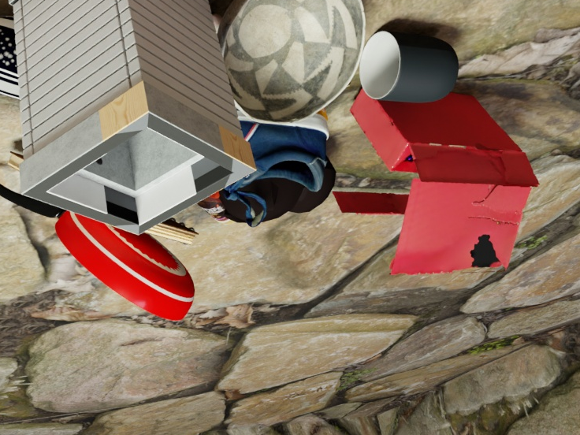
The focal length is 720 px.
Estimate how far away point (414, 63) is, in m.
0.883
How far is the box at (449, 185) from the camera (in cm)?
95.8
